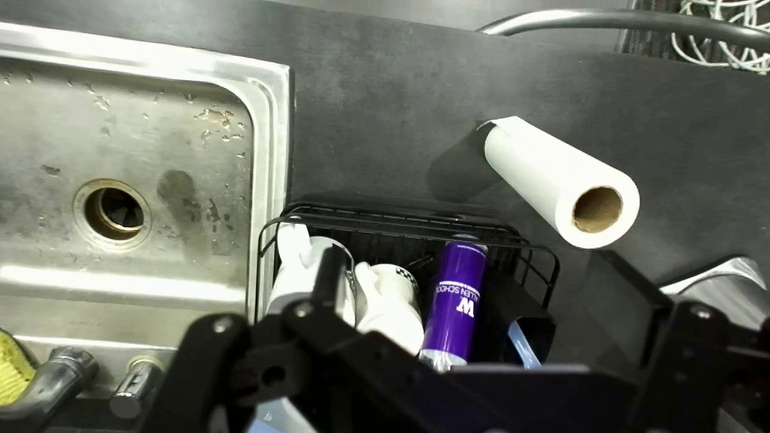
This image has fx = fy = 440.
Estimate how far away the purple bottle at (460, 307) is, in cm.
44.0
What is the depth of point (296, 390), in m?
0.11
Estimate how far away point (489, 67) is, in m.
0.49
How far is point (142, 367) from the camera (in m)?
0.60
